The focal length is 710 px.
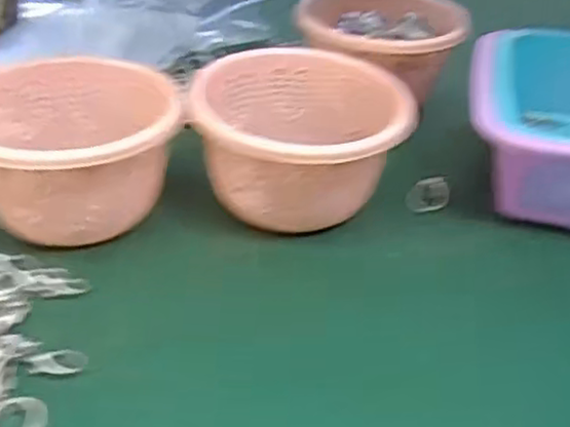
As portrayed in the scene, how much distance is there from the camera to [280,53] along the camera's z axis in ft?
1.812

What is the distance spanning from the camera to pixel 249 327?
43.4 cm

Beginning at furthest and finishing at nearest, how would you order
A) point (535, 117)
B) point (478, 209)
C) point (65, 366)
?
1. point (535, 117)
2. point (478, 209)
3. point (65, 366)

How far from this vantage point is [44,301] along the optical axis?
0.421m

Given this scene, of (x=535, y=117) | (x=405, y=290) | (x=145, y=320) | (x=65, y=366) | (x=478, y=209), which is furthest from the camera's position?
(x=535, y=117)

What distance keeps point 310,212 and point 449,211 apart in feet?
0.362

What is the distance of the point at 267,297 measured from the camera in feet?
1.474

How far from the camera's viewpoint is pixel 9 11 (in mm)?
782

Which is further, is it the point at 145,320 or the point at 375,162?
the point at 375,162

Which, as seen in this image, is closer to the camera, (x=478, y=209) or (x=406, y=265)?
(x=406, y=265)

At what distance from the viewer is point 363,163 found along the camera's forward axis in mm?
498

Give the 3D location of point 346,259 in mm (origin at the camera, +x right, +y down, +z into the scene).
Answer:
(42, 31, 481)

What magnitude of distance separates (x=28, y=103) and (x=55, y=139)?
0.033 m

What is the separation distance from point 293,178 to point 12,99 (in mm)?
217

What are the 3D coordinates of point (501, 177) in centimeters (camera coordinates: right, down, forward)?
(15.9, -2.7, 52.6)

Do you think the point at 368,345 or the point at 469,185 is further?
the point at 469,185

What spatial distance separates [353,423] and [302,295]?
3.33 inches

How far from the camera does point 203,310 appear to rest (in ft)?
1.431

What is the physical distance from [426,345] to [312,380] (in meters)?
0.086

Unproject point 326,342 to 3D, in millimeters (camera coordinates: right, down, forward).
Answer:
(25, 80, 440)

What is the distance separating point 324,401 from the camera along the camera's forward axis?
42.3 centimetres

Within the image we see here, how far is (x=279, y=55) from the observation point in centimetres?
55.2

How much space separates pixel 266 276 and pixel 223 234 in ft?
0.164
